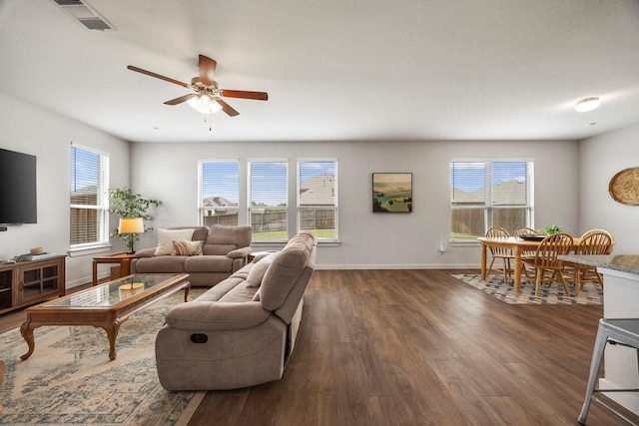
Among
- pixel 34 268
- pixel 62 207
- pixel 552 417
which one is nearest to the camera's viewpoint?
pixel 552 417

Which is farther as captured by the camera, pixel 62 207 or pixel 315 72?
pixel 62 207

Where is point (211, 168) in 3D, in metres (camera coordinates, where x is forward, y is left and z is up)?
(6.10, 2.31, 0.96)

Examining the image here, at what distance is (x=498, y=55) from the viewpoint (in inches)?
108

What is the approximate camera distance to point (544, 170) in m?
5.99

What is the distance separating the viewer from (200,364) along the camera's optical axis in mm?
1793

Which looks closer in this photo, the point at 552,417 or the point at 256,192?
the point at 552,417

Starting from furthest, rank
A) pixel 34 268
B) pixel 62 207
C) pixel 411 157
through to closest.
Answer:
pixel 411 157, pixel 62 207, pixel 34 268

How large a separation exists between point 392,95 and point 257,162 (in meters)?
3.32

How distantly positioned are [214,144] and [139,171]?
1.68 m

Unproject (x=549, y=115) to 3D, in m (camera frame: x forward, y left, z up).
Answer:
(4.42, -3.56, 1.51)

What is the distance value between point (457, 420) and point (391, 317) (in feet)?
5.17

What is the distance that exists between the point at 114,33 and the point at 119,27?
0.12m

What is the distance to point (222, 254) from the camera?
5039 millimetres

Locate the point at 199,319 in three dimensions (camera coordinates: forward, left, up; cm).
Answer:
(178, 75, -67)

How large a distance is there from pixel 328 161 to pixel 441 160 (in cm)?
237

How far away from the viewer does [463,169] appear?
6.06 metres

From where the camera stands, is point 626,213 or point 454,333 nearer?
point 454,333

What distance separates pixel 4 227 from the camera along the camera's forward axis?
3.42 m

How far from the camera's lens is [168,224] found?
604 centimetres

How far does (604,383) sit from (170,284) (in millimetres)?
3654

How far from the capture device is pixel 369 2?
2.08m

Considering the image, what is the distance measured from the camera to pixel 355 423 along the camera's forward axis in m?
1.57
